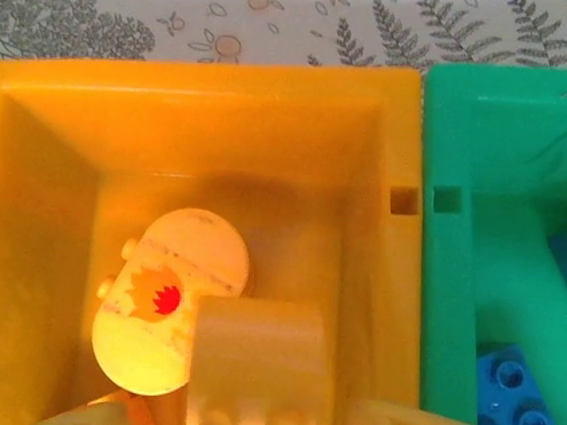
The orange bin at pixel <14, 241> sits 143 millimetres from the camera.
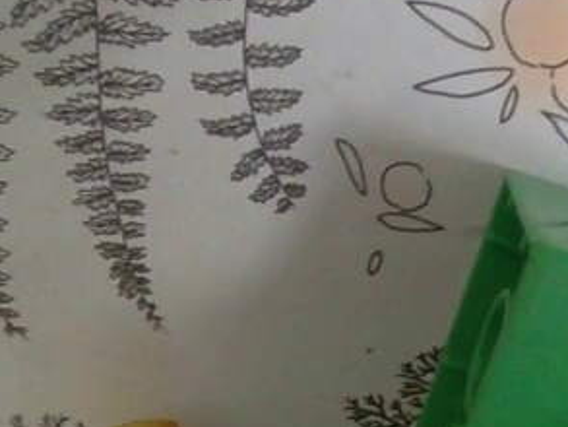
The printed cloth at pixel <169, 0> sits 87 millimetres from the camera.
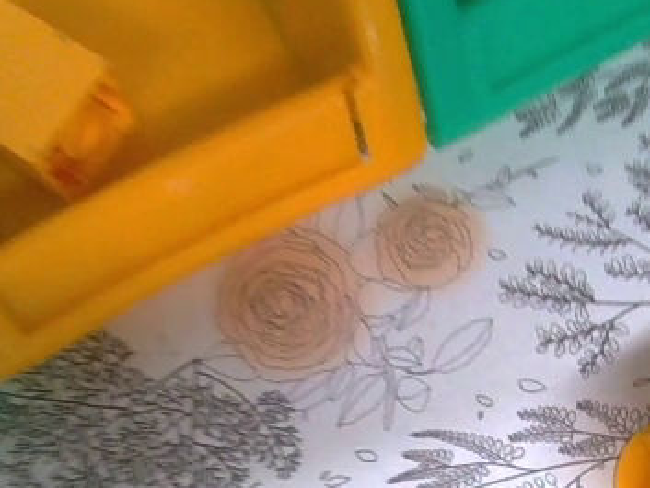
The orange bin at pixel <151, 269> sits 164 millimetres from the camera.
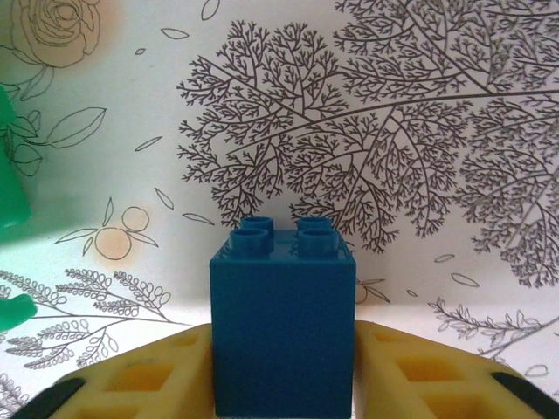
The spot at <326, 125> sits 98 millimetres from the camera.
